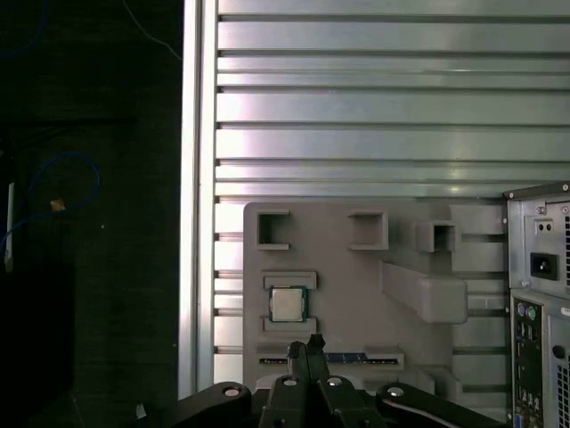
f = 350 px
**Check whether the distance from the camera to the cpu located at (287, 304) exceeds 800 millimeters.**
no

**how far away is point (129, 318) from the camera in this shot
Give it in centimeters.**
123.4 centimeters

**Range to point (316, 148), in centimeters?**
38.2 centimeters

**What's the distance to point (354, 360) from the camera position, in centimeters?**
34.9 centimeters

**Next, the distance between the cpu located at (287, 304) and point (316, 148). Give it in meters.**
0.167 meters

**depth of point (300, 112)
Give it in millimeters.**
384 millimeters

